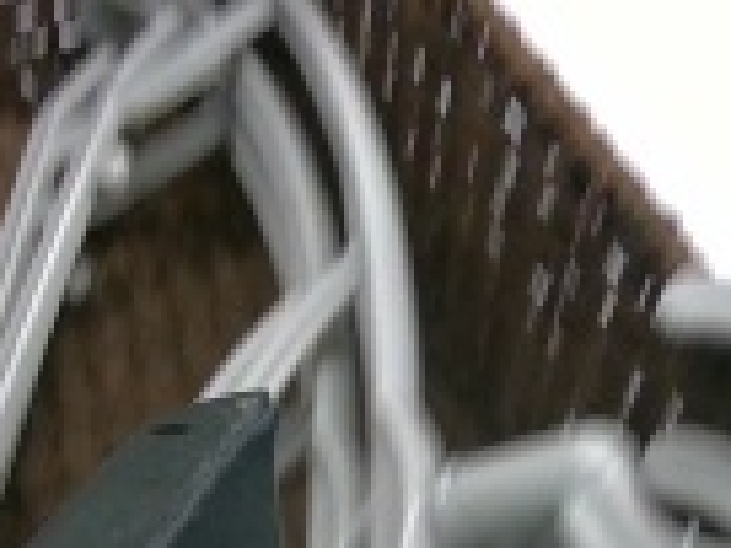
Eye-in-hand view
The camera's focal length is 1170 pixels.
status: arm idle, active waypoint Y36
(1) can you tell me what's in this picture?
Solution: it's a blurry close-up of pale cord-like strands against a rough brown surface, with a dark pointed piece at the bottom and a bright white area at the top right.
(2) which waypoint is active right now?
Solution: the active waypoint is Y36.
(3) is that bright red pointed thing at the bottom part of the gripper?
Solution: it's dark grey, not red, and probably yes
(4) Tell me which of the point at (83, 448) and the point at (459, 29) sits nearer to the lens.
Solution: The point at (459, 29), by the look of it.
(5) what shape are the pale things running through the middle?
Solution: they're long, thin and gently curved, like cords or tubes.
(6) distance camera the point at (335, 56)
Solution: The point at (335, 56) sits about 28.5 centimetres away.
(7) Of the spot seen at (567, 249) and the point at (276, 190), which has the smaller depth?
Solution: The nearer one is the spot seen at (567, 249).
